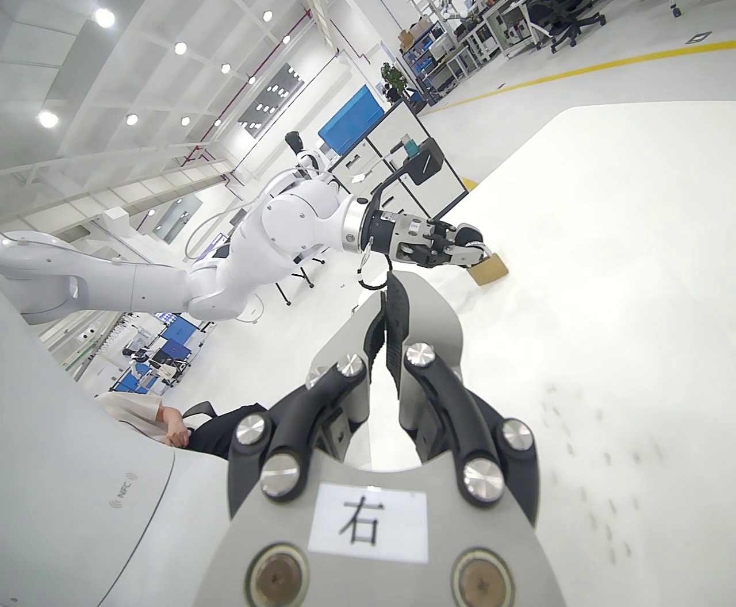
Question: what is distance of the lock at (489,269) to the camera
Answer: 35.9 centimeters

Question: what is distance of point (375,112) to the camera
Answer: 192.2 centimeters

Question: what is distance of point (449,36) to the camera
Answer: 431.3 centimeters

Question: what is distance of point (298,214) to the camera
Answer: 35.9 centimeters

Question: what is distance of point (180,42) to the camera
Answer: 318.6 centimeters

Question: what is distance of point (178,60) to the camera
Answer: 342.8 centimeters

